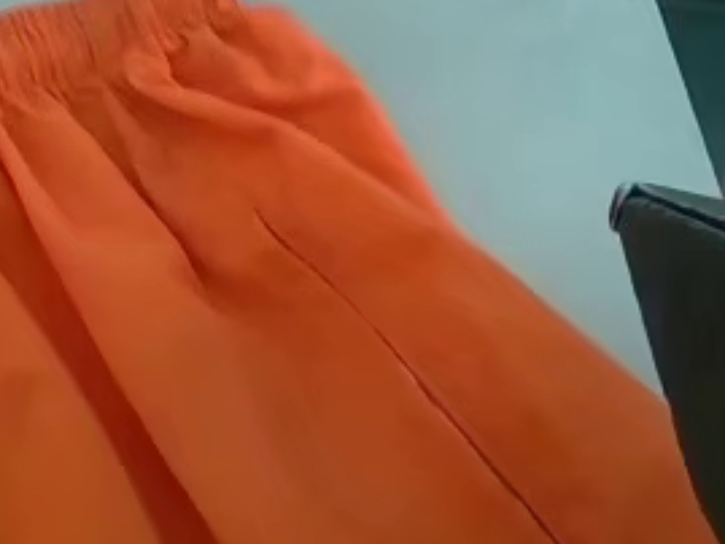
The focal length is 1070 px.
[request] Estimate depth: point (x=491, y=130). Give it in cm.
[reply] Around 25.4 cm.
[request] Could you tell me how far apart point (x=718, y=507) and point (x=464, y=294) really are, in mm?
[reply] Estimated: 102 mm.
